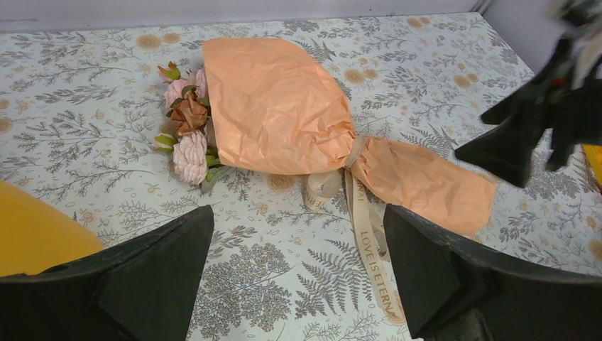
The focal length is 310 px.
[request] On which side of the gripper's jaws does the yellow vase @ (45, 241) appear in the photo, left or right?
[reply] left
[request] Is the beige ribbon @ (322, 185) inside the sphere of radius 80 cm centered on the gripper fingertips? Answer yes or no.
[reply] yes
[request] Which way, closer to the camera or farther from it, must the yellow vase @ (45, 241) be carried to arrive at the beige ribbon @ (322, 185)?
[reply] farther
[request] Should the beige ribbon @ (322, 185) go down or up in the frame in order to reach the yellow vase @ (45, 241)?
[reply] down
